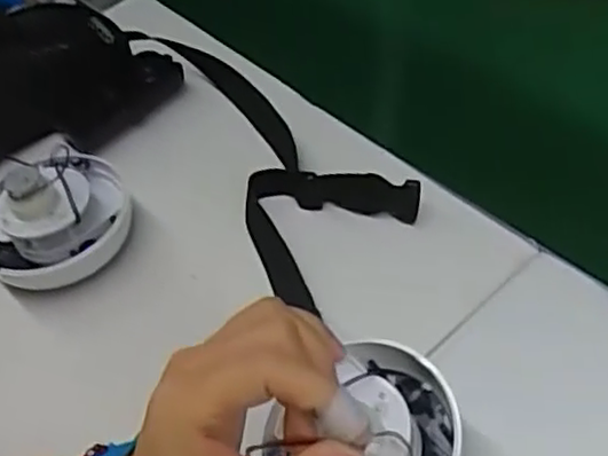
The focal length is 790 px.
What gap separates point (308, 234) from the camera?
569 millimetres

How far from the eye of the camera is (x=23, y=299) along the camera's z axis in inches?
21.55

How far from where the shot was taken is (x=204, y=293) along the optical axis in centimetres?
56.0

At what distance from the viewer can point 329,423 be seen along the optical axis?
27.3cm

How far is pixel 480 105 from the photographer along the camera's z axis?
973mm

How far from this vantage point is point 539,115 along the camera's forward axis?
0.94 meters

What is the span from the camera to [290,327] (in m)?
0.30

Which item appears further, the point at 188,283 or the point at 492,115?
the point at 492,115

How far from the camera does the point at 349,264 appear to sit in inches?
22.00

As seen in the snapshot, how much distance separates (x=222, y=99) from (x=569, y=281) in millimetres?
330

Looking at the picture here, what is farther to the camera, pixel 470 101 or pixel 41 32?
pixel 470 101

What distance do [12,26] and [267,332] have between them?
461mm

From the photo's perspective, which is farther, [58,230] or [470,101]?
[470,101]

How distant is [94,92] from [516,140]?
0.56m

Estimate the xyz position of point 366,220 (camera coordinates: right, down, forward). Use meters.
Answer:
(0.045, -0.005, 0.560)

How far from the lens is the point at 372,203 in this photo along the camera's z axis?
0.55 m

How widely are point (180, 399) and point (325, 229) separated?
0.29 meters

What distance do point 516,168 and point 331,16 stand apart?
12.44 inches

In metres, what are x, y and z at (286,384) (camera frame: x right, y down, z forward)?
(-0.006, 0.055, 0.276)

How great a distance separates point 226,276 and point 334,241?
3.24 inches

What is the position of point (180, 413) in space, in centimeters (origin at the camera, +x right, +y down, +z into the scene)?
(-4.5, 6.7, 28.8)

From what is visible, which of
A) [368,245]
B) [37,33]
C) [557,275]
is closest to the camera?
[557,275]

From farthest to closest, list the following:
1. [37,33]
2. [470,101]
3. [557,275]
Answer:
[470,101]
[37,33]
[557,275]
